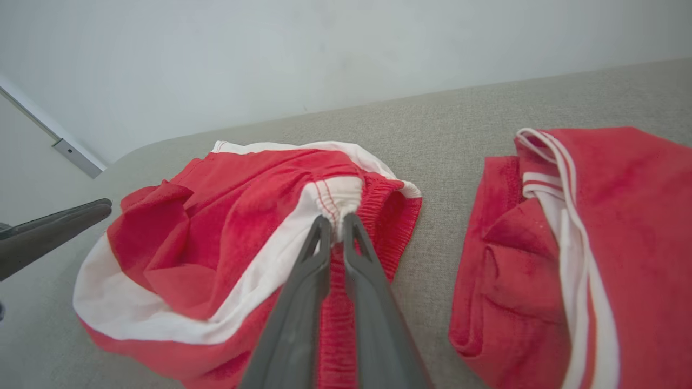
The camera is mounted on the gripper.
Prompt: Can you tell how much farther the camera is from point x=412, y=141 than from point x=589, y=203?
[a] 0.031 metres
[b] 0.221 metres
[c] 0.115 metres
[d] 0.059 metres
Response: c

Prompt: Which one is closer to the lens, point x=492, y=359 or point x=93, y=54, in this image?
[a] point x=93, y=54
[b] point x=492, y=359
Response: b

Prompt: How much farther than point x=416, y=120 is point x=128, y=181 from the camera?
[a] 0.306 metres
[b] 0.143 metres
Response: b

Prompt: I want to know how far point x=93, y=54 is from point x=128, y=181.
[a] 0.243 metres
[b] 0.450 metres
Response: b

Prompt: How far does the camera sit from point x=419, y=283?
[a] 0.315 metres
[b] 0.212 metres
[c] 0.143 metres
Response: c

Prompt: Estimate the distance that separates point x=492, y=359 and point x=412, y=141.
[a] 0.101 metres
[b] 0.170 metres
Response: b

